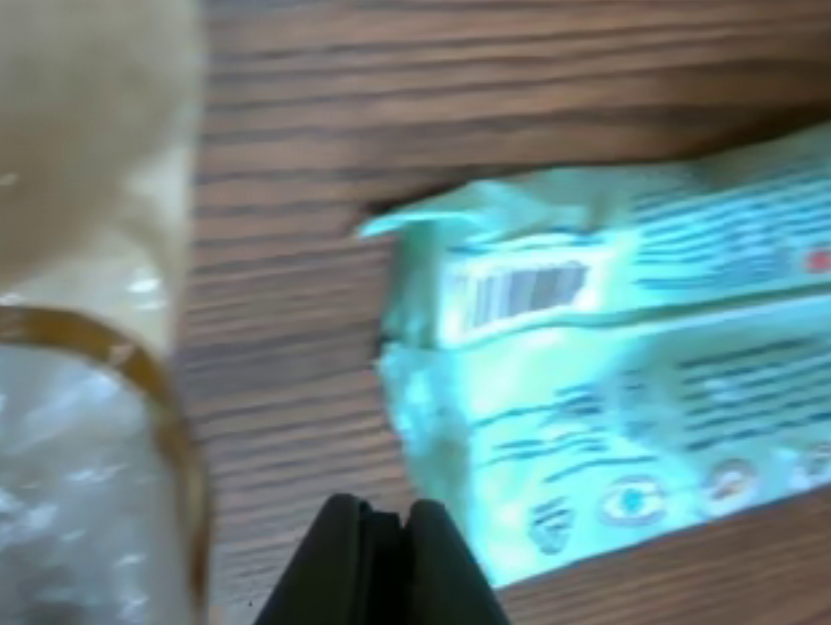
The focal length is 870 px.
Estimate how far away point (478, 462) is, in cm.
15.6
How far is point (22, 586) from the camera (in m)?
0.129
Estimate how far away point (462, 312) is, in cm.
14.9
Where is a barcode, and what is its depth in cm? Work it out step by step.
Location: (502, 293)
Opposite edges: (461, 303), (586, 283)
Size in pixels = √((586 - 461)² + (303 - 283)²) = 127 px
Real size ≈ 2.2 cm
Distance = focal length · real size / size in pixels = 870 · 2.2 / 127 = 15.1 cm
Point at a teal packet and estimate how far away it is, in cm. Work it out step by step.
Location: (682, 347)
Opposite edges: (656, 163), (759, 502)
Size in pixels = √((759 - 656)² + (502 - 163)²) = 354 px
Real size ≈ 6.8 cm
Distance = focal length · real size / size in pixels = 870 · 6.8 / 354 = 16.7 cm
